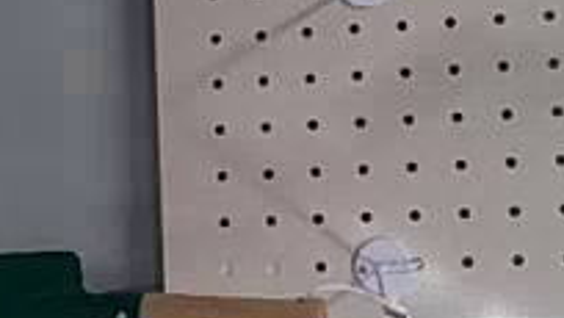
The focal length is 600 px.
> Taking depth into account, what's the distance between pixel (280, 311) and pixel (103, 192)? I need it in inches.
About 7.2 inches apart.
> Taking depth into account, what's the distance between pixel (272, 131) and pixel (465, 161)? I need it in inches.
About 4.6 inches apart.
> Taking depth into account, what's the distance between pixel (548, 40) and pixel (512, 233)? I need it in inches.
About 4.7 inches apart.
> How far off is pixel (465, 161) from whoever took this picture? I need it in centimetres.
It's roughly 37.7 centimetres from the lens.
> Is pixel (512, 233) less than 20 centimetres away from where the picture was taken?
nope
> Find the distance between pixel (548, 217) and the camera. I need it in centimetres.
I'd say 37.7 centimetres.
